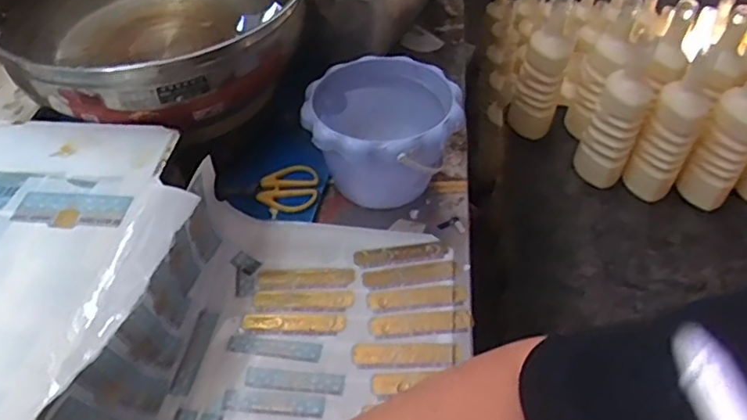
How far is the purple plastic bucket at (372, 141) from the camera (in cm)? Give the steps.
Endpoints: (300, 121), (464, 121)
True size ≈ 17.3 cm
Size in pixels = 464 − 300 = 164 px
Focal length ≈ 610 px
Depth = focal length × true size ÷ size in pixels = 610 × 17.3 ÷ 164 = 64.3 cm
